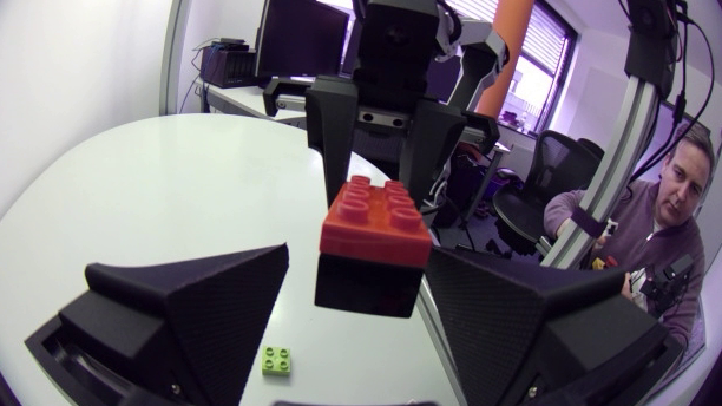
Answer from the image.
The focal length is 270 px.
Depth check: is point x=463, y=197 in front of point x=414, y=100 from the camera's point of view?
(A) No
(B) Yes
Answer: A
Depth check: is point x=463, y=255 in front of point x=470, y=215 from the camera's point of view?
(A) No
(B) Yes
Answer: B
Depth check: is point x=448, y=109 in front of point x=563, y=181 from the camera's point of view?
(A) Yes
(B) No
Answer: A
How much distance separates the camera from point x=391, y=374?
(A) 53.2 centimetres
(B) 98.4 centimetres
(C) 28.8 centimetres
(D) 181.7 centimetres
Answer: C
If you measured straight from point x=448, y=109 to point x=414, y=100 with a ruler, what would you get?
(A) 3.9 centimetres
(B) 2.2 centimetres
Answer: B
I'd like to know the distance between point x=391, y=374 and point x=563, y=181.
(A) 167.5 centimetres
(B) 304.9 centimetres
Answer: A
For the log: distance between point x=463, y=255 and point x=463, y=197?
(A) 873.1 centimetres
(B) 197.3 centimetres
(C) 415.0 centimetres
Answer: B
